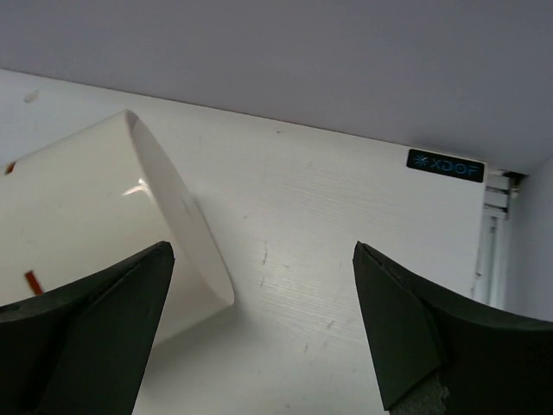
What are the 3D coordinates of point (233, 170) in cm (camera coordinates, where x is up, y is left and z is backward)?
(6.7, 6.9, -54.2)

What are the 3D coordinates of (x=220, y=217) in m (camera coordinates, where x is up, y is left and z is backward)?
(-0.007, 0.085, -0.515)

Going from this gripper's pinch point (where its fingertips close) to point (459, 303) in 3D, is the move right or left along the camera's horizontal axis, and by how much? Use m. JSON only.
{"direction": "right", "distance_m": 0.051}

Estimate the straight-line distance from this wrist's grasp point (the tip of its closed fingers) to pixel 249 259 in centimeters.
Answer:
34.1

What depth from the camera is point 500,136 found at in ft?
1.464

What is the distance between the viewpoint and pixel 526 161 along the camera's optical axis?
47.0 centimetres

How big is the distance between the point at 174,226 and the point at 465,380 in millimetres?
247

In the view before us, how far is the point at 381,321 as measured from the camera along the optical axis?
0.114 m

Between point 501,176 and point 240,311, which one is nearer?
point 240,311

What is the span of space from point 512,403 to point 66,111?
0.755m

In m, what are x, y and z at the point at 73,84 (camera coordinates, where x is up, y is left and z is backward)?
(0.251, 0.397, -0.655)

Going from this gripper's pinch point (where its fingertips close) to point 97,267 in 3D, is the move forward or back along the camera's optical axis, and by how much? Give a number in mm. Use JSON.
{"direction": "forward", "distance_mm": 109}

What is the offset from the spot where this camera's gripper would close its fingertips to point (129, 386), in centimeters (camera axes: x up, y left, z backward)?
(-3.9, 4.1, 4.2)

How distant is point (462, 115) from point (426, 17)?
0.153m

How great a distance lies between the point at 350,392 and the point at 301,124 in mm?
397

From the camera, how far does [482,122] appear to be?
0.435 metres

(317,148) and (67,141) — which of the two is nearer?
(67,141)

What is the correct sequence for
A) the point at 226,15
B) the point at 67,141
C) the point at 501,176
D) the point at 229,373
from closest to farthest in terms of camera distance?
the point at 67,141
the point at 226,15
the point at 229,373
the point at 501,176

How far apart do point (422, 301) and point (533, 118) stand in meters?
0.441

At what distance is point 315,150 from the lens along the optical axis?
0.539m

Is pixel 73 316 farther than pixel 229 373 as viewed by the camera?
No

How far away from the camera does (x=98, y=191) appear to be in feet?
0.866

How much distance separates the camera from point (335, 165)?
1.725 feet

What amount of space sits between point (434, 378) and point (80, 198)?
27.0cm

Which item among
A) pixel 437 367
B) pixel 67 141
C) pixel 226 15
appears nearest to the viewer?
pixel 437 367

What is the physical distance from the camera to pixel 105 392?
0.305ft

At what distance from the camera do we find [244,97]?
54.0cm
